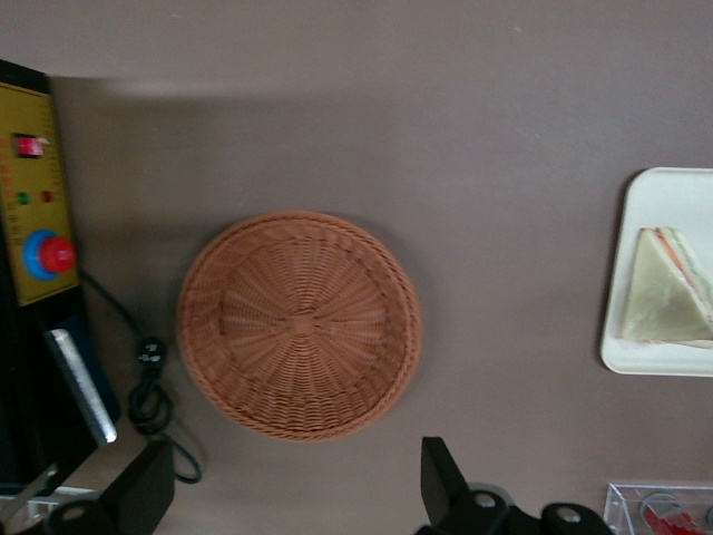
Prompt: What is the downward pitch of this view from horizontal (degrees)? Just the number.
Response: 78

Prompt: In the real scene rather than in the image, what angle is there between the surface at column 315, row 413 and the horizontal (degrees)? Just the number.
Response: 52

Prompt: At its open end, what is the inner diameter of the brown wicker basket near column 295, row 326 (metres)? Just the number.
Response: 0.272

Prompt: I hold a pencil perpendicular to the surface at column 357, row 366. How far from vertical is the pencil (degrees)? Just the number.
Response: 8

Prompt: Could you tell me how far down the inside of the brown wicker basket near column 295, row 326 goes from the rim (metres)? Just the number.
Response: 0.044

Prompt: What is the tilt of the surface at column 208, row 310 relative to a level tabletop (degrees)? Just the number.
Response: 55

